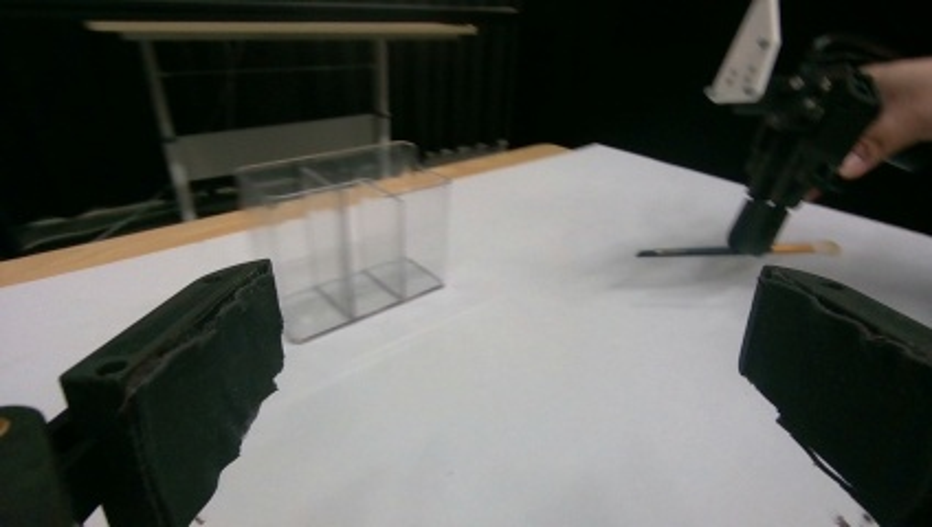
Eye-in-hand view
Prompt: Depth reading at the organizer located at [348, 207]?
(A) 0.289 metres (B) 0.154 metres (C) 0.082 metres (D) 0.541 metres
Response: (A)

Prompt: From this photo, how wide is the organizer located at [348, 207]?
(A) 0.127 metres (B) 0.058 metres
Response: (A)

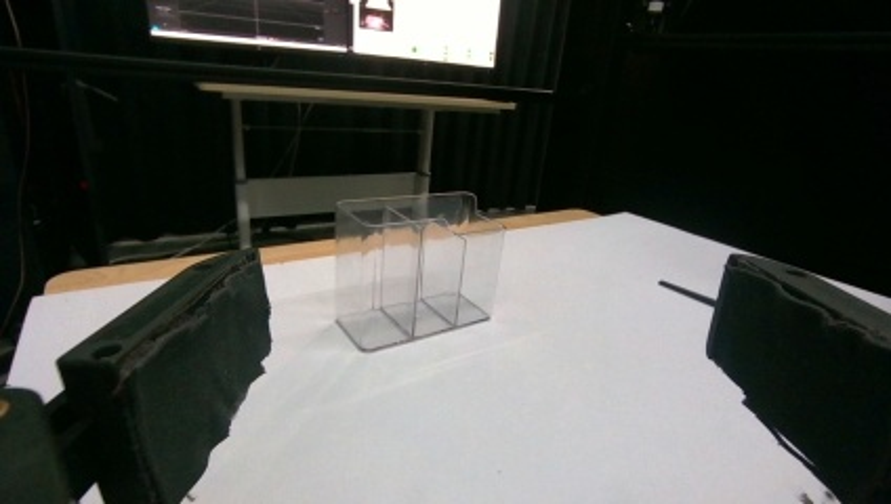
Prompt: Depth reading at the organizer located at [419, 244]?
(A) 0.198 metres (B) 0.334 metres
Response: (B)

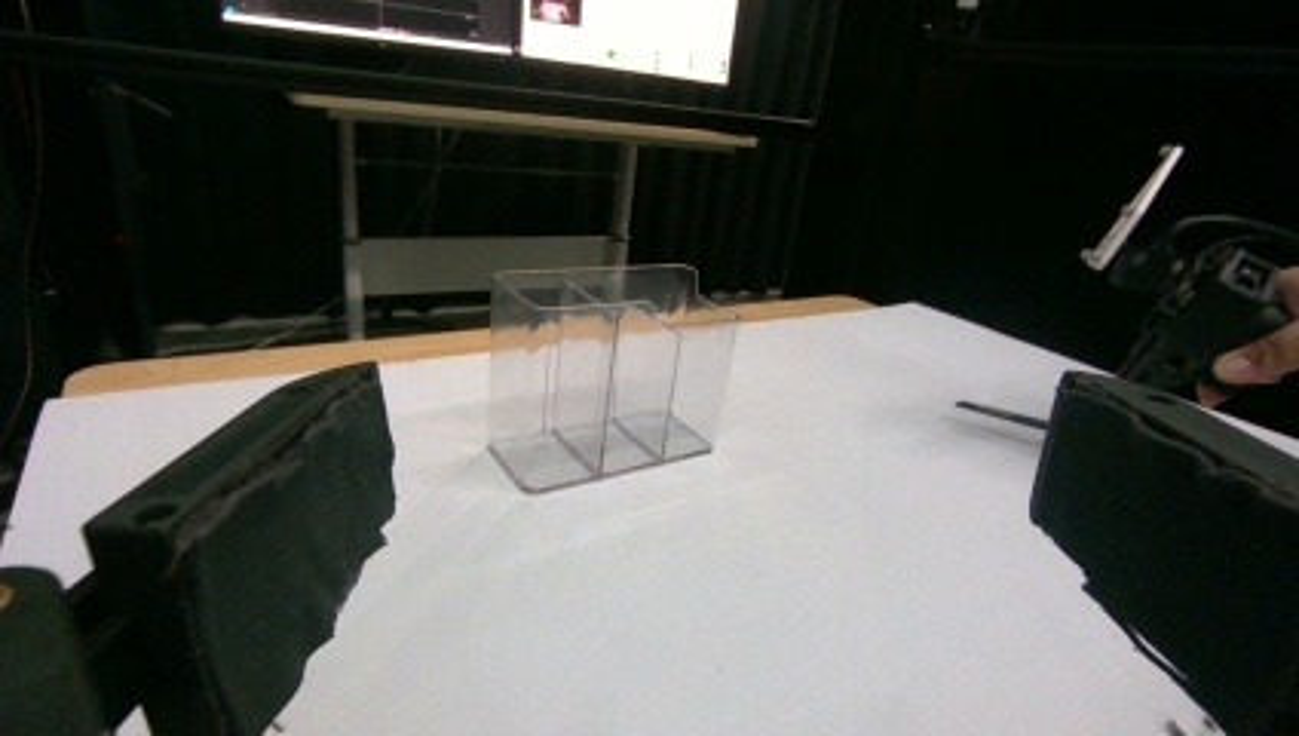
Prompt: Depth reading at the organizer located at [611, 338]?
(A) 0.555 metres (B) 0.334 metres (C) 0.201 metres (D) 0.923 metres
Response: (B)

